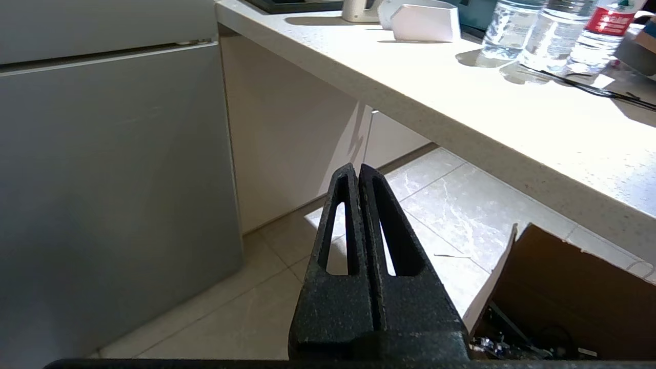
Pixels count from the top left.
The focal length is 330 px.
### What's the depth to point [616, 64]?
27.0 in or so.

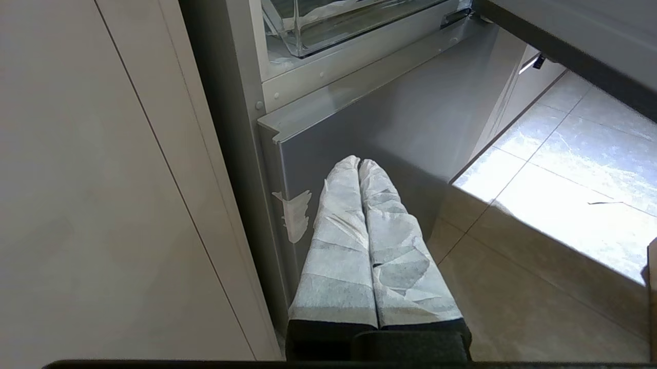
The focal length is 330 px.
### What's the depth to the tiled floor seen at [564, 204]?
52.1 in or so.

